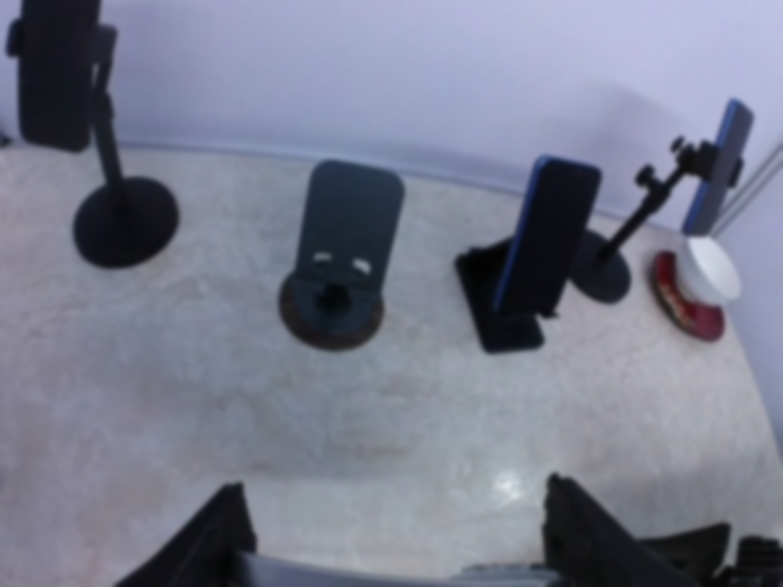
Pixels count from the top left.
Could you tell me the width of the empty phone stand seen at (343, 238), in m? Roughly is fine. Around 0.07 m.
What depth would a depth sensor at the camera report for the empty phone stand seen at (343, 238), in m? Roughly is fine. Around 0.31 m.
